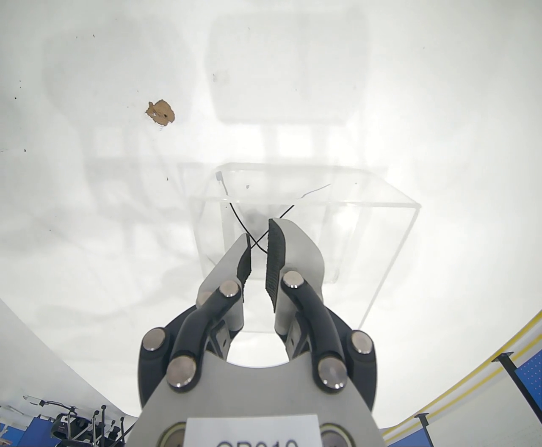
### From where the camera stands, is pixel (308, 86) or pixel (38, 260) closer?
pixel (308, 86)

### From where the camera stands, is pixel (468, 316) or pixel (65, 71) closer?
pixel (65, 71)

### From where the camera stands, is pixel (429, 432) or pixel (377, 335) closer?
pixel (377, 335)

